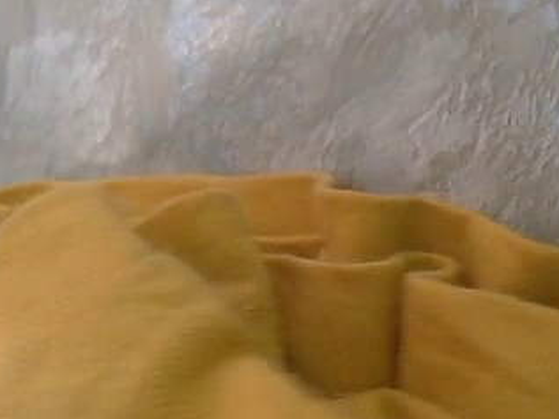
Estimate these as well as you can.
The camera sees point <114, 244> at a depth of 7.4 cm.
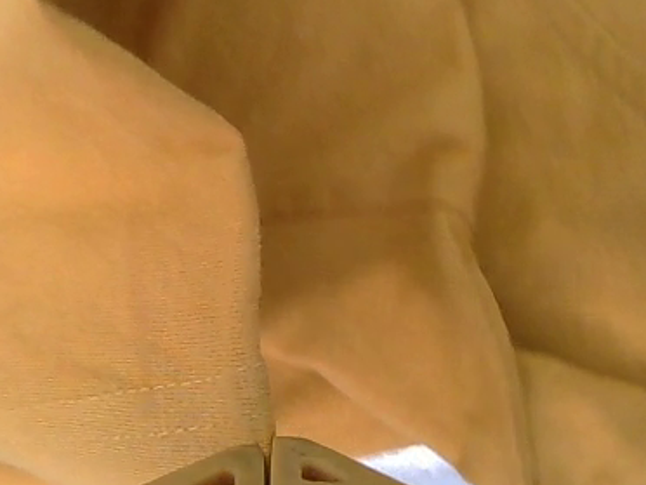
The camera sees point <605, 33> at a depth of 12.7 cm.
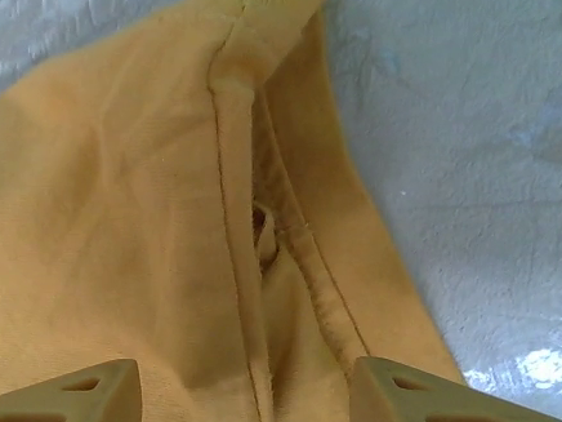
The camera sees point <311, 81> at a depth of 11.0 cm.
